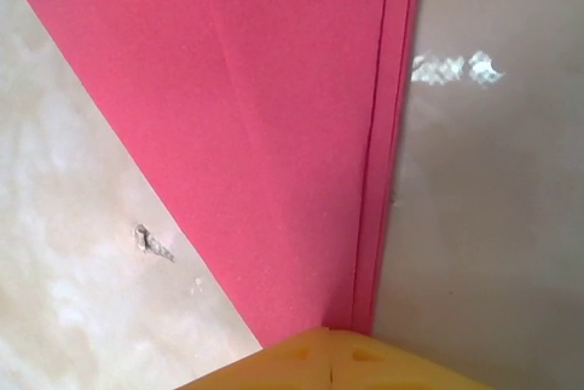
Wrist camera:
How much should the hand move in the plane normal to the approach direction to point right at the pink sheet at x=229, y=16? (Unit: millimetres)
The sideways and vertical offset from the gripper's axis to the pink sheet at x=229, y=16 is 19 millimetres to the left and 61 millimetres up.
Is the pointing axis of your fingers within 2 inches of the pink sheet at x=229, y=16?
no
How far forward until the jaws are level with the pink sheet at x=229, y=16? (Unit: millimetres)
The forward distance from the fingertips along the gripper's axis to the pink sheet at x=229, y=16 is 18 millimetres.
